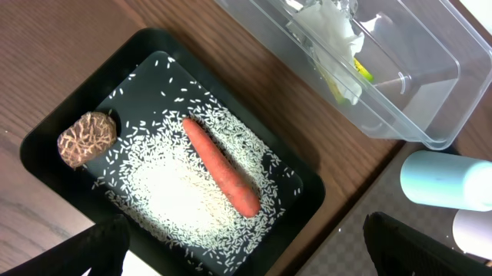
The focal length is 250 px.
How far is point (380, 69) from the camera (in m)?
0.347
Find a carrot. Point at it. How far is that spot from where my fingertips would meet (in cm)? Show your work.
Where the fingertips would meet: pixel (244, 226), depth ≈ 9.5 cm
Carrot: pixel (234, 187), depth ≈ 27.7 cm
Ahead = object depth − fingertip depth = 27.7 − 9.5 = 18.2 cm
Right of the fingertips ≈ -1.3 cm
Down from the fingertips ≈ 2.0 cm
Straight-line distance = √(ahead² + right² + down²) = √(18.2² + (-1.3)² + 2.0²) = 18.4 cm
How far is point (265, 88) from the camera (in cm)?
31.7
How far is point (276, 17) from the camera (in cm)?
24.1
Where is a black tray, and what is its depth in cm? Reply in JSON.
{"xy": [69, 182], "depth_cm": 26.5}
